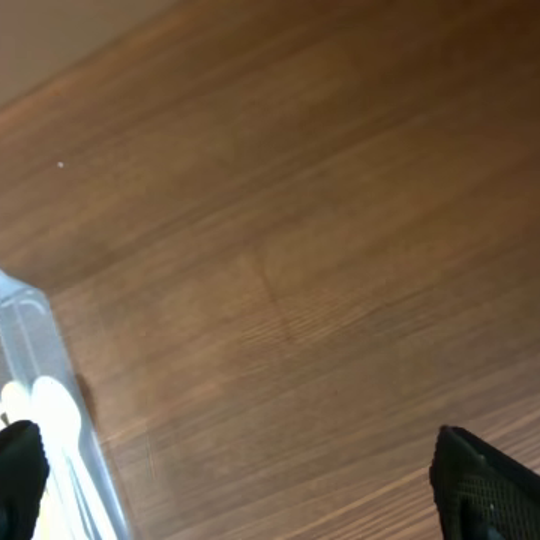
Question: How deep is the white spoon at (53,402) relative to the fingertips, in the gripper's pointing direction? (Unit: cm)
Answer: ~26.9 cm

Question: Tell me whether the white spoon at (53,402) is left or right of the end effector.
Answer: left

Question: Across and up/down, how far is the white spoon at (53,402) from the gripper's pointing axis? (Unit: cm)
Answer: 16.5 cm left, then 21.6 cm down

